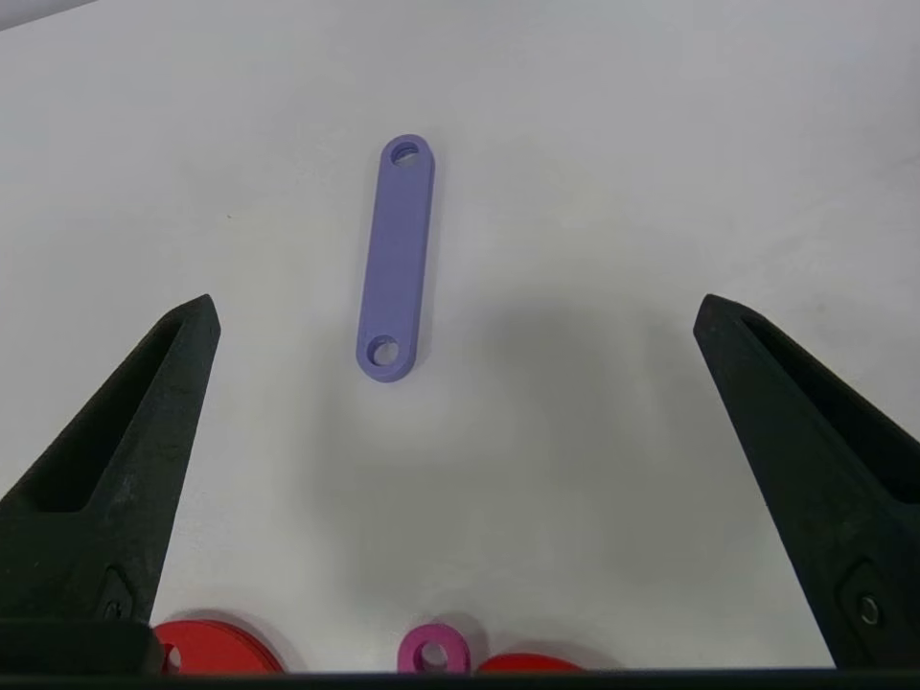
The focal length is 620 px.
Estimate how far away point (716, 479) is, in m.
0.159
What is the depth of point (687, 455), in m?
0.163
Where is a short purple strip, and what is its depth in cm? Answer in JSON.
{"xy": [395, 260], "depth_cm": 20.0}
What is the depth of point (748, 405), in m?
0.101
